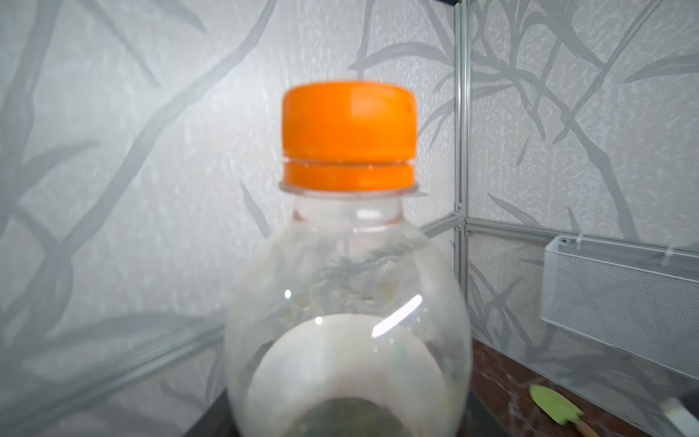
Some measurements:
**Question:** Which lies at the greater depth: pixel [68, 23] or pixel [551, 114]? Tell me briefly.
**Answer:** Looking at pixel [68, 23] and pixel [551, 114], the one further back is pixel [551, 114].

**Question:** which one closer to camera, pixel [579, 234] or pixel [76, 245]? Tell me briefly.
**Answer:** Of pixel [579, 234] and pixel [76, 245], the one in front from the camera's view is pixel [76, 245].

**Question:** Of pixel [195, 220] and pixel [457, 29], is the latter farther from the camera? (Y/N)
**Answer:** Y

